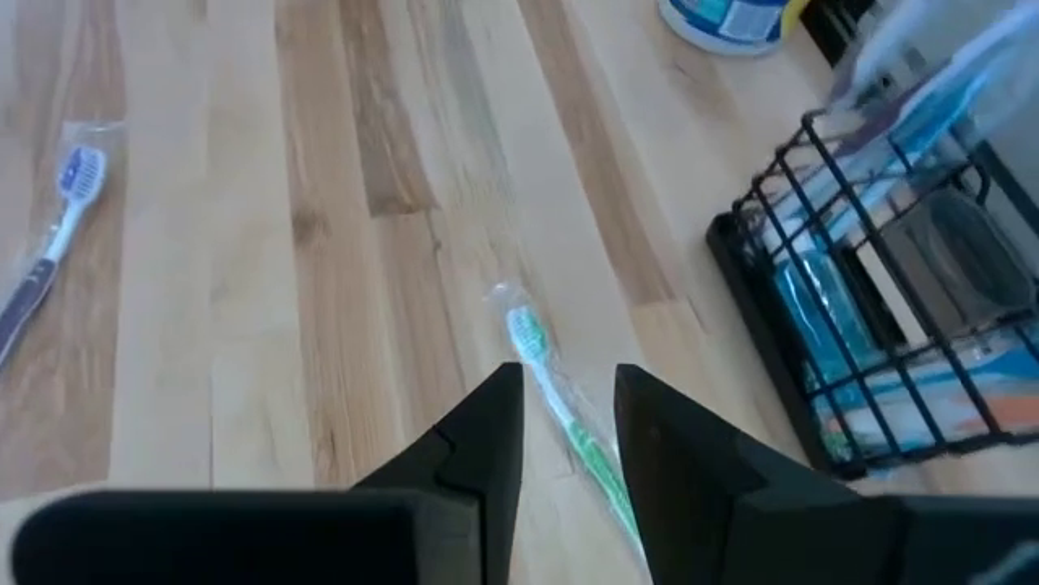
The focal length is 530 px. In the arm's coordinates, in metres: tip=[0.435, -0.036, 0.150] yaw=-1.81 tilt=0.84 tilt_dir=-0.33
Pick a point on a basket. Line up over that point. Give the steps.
Basket: pixel (877, 309)
Spot straight below the gripper: (509, 485)
Gap right in the image: about 0.196 m
Gap up in the image: about 0.088 m
Image right, in the arm's axes = (cos(yaw), sin(yaw)) = (cos(-1.81), sin(-1.81)) = (-0.237, -0.972)
Image up, in the arm's axes = (-sin(yaw), cos(yaw)) = (0.972, -0.237)
Move = gap right * image right + gap up * image up = 0.196 * (-0.237, -0.972) + 0.088 * (0.972, -0.237) = (0.039, -0.211) m
Target = tip + move = (0.435, -0.036) + (0.039, -0.211) = (0.474, -0.247) m
Distance to move = sqrt(0.039^2 + (-0.211)^2) = 0.215 m
Lined up to begin with (within 0.02 m)? 0.215 >= 0.02, so no
